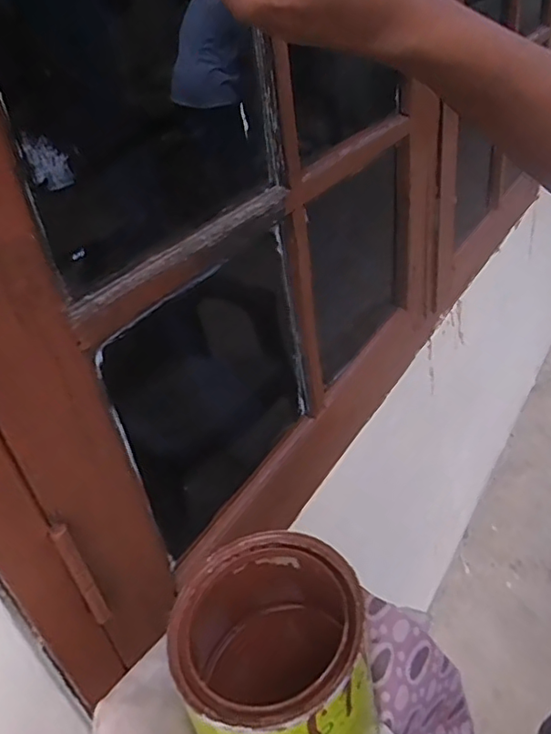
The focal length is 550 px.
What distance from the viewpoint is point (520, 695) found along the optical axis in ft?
4.36

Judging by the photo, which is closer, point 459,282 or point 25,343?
point 25,343

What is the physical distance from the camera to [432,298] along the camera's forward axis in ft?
2.93

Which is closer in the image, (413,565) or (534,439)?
(413,565)

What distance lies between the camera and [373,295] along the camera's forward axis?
754mm

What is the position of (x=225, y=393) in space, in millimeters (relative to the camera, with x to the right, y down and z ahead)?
(-171, 83, 1998)

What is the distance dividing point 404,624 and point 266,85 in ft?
1.37

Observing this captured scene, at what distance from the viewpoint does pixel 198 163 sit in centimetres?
46.1

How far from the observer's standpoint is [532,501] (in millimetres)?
1697

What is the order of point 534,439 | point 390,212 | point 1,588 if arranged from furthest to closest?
point 534,439
point 390,212
point 1,588

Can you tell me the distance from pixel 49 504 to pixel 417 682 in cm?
27.2

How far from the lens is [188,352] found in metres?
1.94

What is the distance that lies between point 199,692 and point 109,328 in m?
0.21

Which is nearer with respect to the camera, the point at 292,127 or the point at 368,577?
the point at 292,127

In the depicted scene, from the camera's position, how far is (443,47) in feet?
0.73

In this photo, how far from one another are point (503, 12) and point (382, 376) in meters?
0.72

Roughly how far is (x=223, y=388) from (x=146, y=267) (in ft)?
5.29

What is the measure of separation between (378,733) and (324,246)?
1.510ft

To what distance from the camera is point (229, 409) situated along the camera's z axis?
2010mm

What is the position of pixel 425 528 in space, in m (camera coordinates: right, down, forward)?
(0.372, 0.387, 1.395)

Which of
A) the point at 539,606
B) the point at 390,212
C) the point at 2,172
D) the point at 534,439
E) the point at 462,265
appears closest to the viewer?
the point at 2,172

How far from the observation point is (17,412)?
13.48 inches

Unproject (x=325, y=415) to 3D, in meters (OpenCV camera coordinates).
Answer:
(0.064, 0.056, 0.695)
